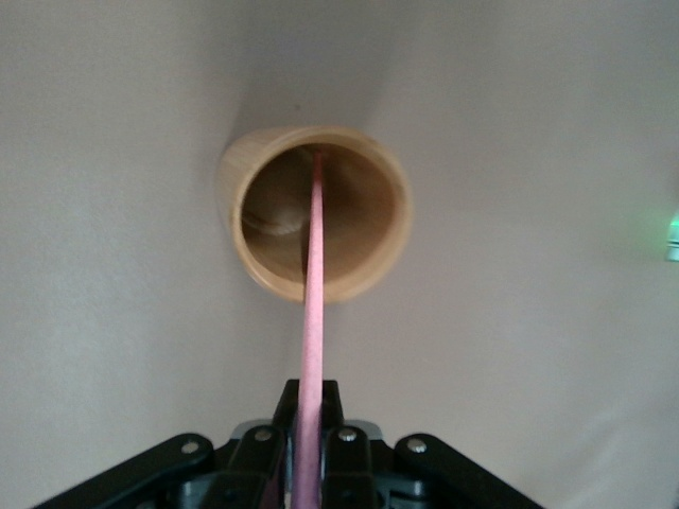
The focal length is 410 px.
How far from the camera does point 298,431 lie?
0.130 metres

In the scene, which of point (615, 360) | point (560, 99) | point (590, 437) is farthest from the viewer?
point (590, 437)

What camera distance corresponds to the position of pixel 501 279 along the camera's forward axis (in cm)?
40.3

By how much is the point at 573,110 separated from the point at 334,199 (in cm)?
25.5

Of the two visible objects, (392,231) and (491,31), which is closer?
(392,231)

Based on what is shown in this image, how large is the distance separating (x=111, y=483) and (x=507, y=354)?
0.418 metres

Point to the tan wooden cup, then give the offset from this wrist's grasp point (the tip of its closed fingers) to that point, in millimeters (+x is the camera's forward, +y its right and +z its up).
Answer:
(364,218), offset (68, 23, 81)

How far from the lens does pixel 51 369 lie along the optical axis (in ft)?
0.934

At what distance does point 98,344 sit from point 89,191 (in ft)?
0.359

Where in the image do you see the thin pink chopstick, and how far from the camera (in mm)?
[313,318], 164 mm

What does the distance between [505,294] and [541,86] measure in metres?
0.195

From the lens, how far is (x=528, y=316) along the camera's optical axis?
43.3cm

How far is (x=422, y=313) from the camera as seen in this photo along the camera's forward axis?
38.3 cm

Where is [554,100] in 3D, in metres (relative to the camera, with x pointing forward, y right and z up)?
(0.360, 0.188, 0.138)

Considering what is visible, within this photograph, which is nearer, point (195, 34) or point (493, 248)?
point (195, 34)

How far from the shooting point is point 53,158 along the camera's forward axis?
0.248 meters

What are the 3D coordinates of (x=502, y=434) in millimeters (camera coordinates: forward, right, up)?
(478, 188, -209)

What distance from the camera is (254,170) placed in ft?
0.550

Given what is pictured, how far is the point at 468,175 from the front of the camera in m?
0.353
